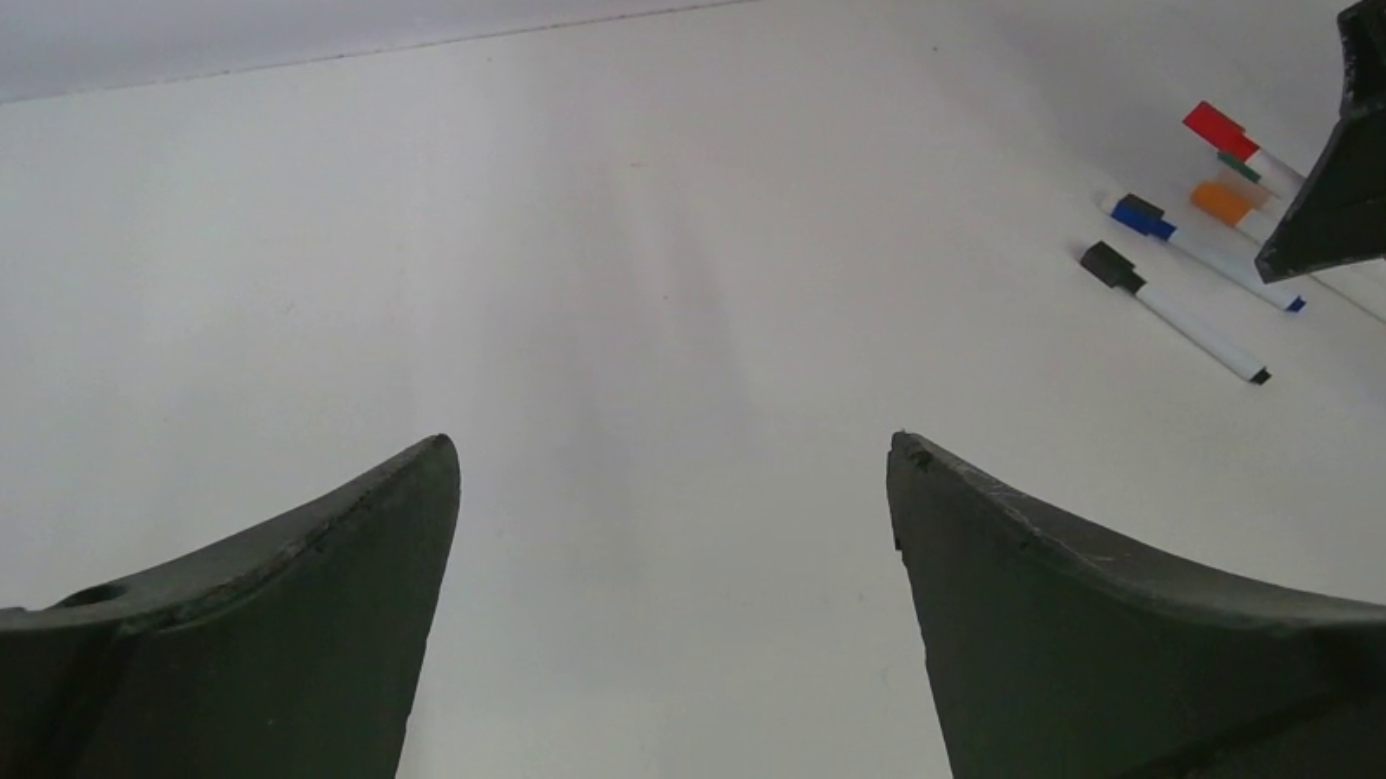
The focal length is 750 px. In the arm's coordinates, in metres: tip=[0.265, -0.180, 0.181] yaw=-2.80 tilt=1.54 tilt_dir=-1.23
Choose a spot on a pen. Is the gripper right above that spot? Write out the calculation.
Pen: pixel (1107, 266)
Spot straight below the gripper: (684, 687)
Gap right in the picture ≈ 0.227 m
Gap up in the picture ≈ 0.207 m
Picture right, in the arm's axes = (cos(yaw), sin(yaw)) = (cos(-2.80), sin(-2.80)) = (-0.942, -0.335)
Picture up, in the arm's axes = (-sin(yaw), cos(yaw)) = (0.335, -0.942)
Move = gap right × picture right + gap up × picture up = 0.227 × (-0.942, -0.335) + 0.207 × (0.335, -0.942) = (-0.144, -0.271) m
Goal = tip + move = (0.265, -0.180) + (-0.144, -0.271) = (0.121, -0.451) m
Distance to move = √((-0.144)² + (-0.271)²) = 0.307 m
Lined up (within 0.02 m)? 0.307 ≥ 0.02, so no
